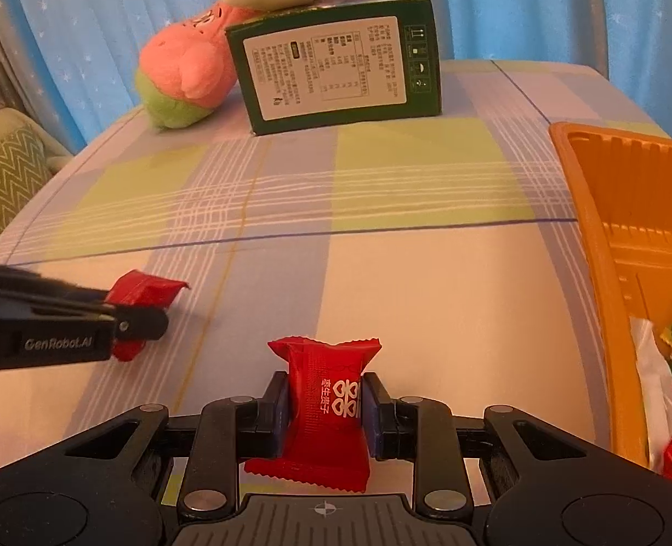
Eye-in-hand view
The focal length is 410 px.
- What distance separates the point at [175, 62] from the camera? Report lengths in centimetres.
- Looks like 42.3cm.
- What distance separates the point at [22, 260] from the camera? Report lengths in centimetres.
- Looks like 34.6cm.
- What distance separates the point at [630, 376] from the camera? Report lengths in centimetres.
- Looks like 11.0cm.
